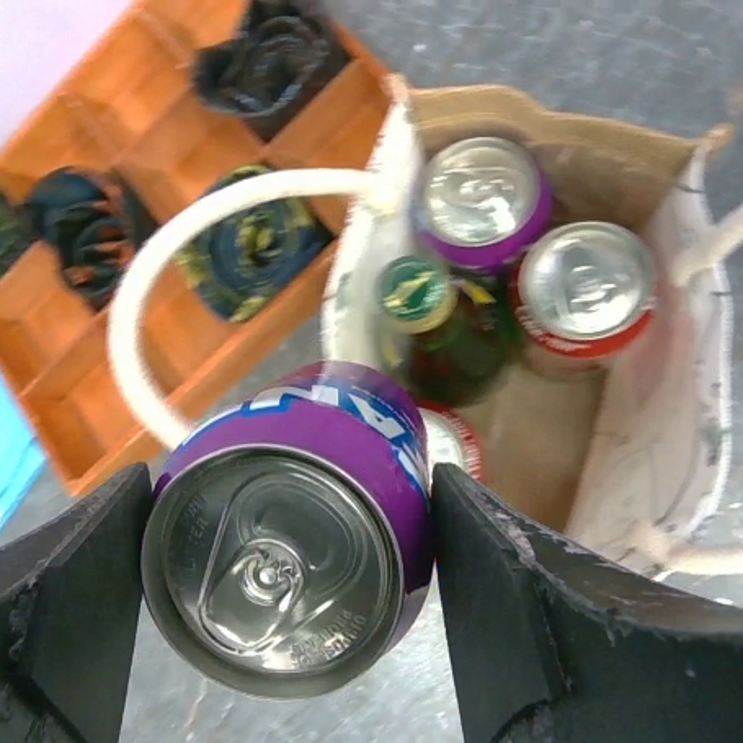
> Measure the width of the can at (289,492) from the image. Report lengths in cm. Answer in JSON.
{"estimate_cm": 6}
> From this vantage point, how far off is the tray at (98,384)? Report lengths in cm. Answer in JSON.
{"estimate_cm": 50}
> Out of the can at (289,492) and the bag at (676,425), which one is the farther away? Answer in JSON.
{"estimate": "bag"}
